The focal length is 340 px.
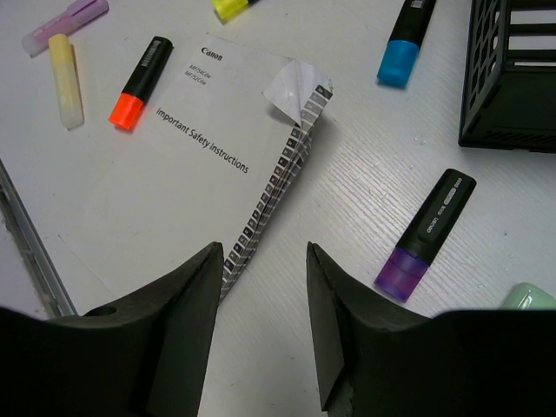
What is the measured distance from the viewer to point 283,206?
0.294 m

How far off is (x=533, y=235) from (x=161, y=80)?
36.5 cm

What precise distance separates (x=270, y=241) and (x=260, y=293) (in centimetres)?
4.4

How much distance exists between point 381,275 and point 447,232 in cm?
5.7

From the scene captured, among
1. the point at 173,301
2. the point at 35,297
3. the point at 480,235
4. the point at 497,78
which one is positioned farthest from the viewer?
the point at 35,297

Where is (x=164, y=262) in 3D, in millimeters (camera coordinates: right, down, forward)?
(-102, 44, 303)

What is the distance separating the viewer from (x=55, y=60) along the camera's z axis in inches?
15.16

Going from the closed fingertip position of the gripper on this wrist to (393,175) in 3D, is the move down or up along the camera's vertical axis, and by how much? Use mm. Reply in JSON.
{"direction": "up", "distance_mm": 48}

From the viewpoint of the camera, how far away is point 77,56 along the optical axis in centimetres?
40.0

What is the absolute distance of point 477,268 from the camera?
0.805ft

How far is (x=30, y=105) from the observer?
1.320 feet

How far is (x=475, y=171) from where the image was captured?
0.261 metres

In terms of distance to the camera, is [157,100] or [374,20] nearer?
[374,20]

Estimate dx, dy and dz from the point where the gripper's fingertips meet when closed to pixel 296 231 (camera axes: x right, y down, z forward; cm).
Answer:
(2.2, -0.2, 13.6)

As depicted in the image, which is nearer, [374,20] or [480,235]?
[480,235]

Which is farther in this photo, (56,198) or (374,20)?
(56,198)

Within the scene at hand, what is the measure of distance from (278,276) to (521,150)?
212 mm

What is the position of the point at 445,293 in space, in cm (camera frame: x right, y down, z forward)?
(12.2, 5.8, 24.7)

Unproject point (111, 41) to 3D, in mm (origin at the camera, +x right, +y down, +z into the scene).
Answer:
(-194, -201, 392)

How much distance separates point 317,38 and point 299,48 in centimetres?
1.9

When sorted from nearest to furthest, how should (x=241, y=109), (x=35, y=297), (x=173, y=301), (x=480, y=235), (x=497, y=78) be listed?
(x=173, y=301)
(x=497, y=78)
(x=480, y=235)
(x=241, y=109)
(x=35, y=297)

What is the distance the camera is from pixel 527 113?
21.3 cm

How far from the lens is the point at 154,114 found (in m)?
0.345

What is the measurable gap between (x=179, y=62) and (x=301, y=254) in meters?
0.244

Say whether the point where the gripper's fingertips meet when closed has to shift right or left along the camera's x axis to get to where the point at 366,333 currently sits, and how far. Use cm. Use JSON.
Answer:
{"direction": "right", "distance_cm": 2.1}

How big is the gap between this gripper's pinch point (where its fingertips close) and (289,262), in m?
0.135

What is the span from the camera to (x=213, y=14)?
0.362 metres
